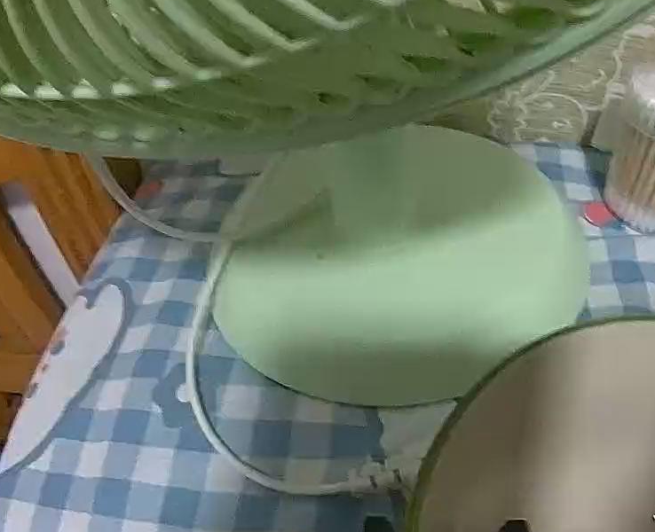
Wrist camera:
> Which is at a greater distance from the camera, the spot at pixel (x=282, y=234) or the spot at pixel (x=130, y=431)? Answer in JSON.
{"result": "spot at pixel (x=282, y=234)"}
> Which is at a greater distance from the camera, the spot at pixel (x=209, y=84) or the spot at pixel (x=111, y=414)? Answer in JSON.
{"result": "spot at pixel (x=111, y=414)"}
> Which is at a greater distance from the camera, the spot at pixel (x=155, y=458) or the spot at pixel (x=331, y=73)? Answer in JSON.
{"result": "spot at pixel (x=155, y=458)"}
> Next, the distance between the spot at pixel (x=331, y=73) and the spot at pixel (x=282, y=234). In mm, please. Answer in JSON.
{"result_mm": 145}
> What distance separates the spot at pixel (x=111, y=414) from the spot at pixel (x=446, y=364) (mm)? Answer in JSON.
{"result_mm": 135}
> Along the viewing direction, how far away is the spot at pixel (x=446, y=364) (mm)? Answer in JSON.
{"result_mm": 187}
